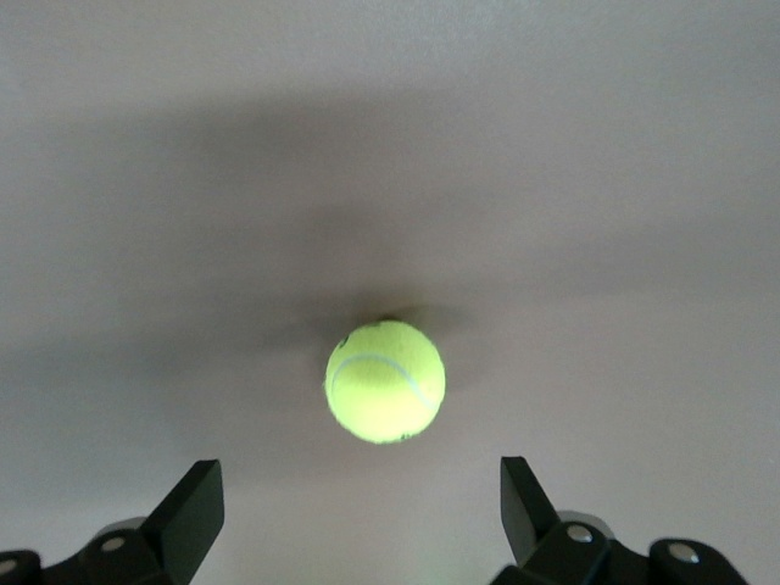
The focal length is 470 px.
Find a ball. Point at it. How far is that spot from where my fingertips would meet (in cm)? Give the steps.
Where the fingertips would meet: pixel (361, 466), depth ≈ 16.4 cm
Ball: pixel (385, 382), depth ≈ 25.2 cm
Forward = object depth - fingertip depth = 25.2 - 16.4 = 8.8 cm
Right of the fingertips ≈ 0.7 cm
Down from the fingertips ≈ -1.3 cm
Straight-line distance = √(forward² + right² + down²) = √(8.8² + 0.7² + (-1.3)²) = 8.9 cm
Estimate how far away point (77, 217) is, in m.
0.26
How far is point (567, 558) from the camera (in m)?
0.10
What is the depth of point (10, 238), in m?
0.26
